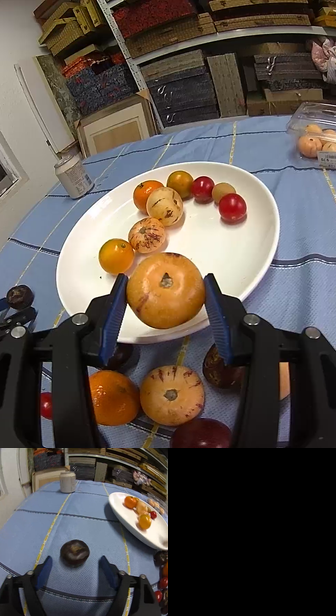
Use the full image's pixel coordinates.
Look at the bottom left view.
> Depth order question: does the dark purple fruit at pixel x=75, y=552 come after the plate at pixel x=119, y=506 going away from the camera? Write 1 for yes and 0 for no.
0
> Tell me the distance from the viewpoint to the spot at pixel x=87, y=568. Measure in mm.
The spot at pixel x=87, y=568 sits about 112 millimetres away.
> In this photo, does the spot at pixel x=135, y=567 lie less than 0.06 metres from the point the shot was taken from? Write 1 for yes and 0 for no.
0
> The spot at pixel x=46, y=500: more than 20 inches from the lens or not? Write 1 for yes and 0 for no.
0
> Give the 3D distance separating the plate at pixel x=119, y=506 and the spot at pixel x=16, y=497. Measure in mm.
About 1314 millimetres.
